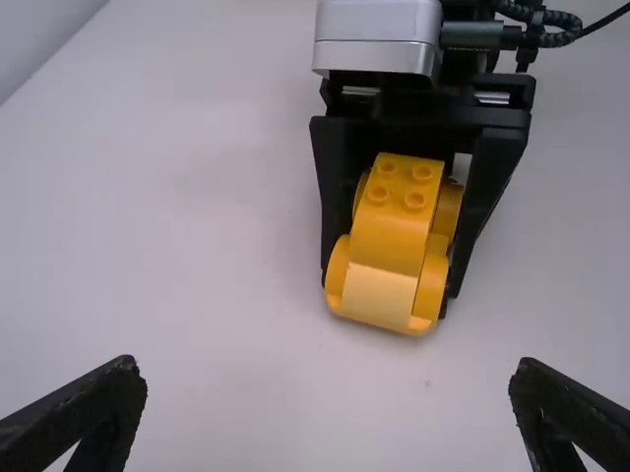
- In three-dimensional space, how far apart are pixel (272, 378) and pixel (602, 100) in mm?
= 298
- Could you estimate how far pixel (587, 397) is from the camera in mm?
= 70
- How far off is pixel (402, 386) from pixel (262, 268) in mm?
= 101
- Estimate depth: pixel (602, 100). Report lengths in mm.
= 277
